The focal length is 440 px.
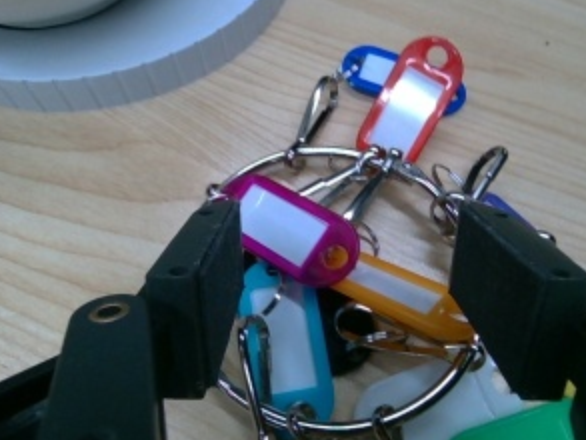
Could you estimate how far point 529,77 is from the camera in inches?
6.58

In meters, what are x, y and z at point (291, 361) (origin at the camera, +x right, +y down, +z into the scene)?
(0.000, 0.037, 0.113)

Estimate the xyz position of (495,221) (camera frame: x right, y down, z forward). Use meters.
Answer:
(0.041, 0.000, 0.085)

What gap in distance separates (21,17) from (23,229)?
68 mm

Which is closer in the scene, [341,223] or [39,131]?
[341,223]

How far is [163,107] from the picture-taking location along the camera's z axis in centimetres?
16.2

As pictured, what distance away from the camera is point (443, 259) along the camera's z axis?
135mm

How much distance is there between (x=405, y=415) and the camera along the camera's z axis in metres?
0.108

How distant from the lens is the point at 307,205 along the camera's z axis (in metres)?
0.124

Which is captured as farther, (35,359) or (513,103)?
(513,103)

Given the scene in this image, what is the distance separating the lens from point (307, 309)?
0.117 metres

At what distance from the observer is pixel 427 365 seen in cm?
11.9

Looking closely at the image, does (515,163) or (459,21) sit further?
(459,21)

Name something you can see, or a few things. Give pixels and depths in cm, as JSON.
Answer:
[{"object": "key tags", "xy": [361, 281], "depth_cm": 11.9}]

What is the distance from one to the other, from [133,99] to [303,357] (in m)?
0.112

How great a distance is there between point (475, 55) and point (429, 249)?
0.090 metres

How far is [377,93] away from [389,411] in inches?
4.23

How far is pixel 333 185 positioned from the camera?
0.143m
